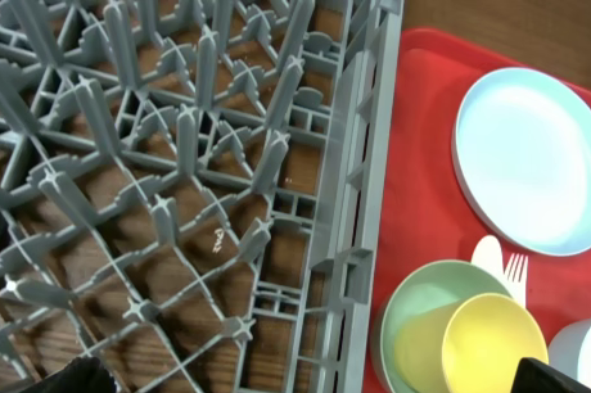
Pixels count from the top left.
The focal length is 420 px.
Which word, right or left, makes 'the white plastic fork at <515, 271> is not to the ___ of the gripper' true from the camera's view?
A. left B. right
A.
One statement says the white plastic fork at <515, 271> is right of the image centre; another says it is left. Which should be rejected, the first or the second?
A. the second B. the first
A.
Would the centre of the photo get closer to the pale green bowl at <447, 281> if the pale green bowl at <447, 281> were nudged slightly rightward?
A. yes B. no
B.
